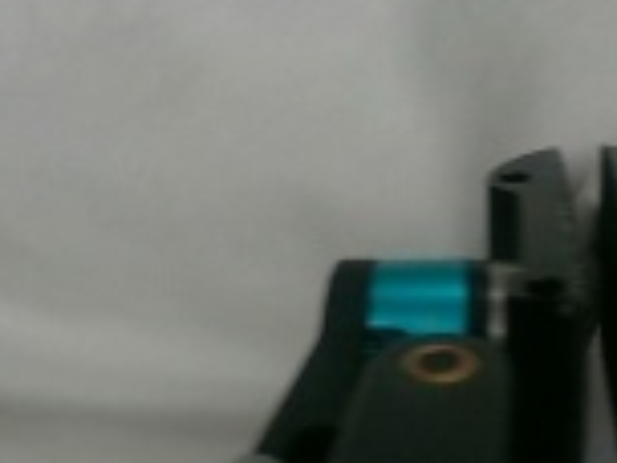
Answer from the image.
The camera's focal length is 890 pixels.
The shirt at 135,50 is at a depth of 0.16 metres.
From where the picture was taken, pixel 416,343 is about 0.08 metres away.
The nearer to the camera, of pixel 566,282 and pixel 294,6, is pixel 566,282.
Pixel 537,379 is at a depth of 0.08 metres.
Going straight from pixel 416,343 to the shirt at 135,50 covers 0.10 metres.
As far as I can tell, pixel 387,326 is 0.09 metres from the camera.
The segment joining pixel 529,375 and pixel 379,395 has a length of 0.02 metres.
Along the camera's viewing axis, pixel 379,395 is 0.07 metres out.
